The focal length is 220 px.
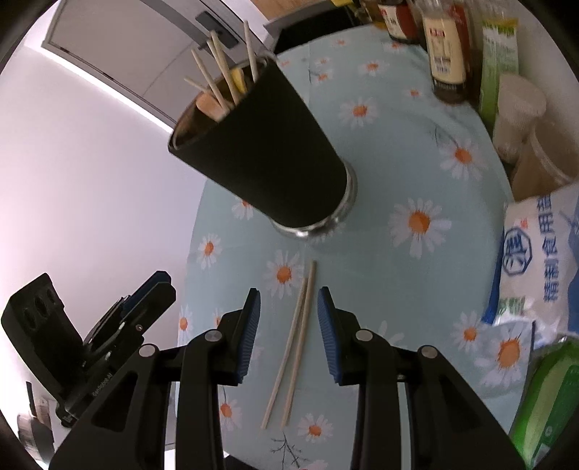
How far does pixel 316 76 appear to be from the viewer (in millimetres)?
346

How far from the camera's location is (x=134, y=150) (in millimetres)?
1135

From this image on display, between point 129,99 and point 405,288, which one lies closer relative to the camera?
point 405,288

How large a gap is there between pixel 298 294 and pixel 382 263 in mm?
94

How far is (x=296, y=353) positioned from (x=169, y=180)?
156.9 centimetres

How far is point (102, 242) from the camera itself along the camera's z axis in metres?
0.968

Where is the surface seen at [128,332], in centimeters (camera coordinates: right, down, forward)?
(-10.9, 6.4, 11.4)

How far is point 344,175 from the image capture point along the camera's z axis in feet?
0.734

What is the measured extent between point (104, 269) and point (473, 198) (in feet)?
4.925

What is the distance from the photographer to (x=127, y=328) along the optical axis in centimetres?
11.5

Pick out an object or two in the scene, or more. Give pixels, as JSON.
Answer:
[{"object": "green packet", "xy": [550, 398]}, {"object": "salt bag", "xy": [539, 252]}]

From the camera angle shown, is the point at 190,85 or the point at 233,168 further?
the point at 190,85

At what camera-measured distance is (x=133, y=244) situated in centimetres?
115.6

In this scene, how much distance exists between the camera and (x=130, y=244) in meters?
1.133

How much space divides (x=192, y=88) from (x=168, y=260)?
3.774ft

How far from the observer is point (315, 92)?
1.077ft

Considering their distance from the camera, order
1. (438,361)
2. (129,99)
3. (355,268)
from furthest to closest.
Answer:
(129,99)
(355,268)
(438,361)

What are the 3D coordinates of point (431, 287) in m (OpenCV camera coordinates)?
(0.127, 0.042, 0.162)
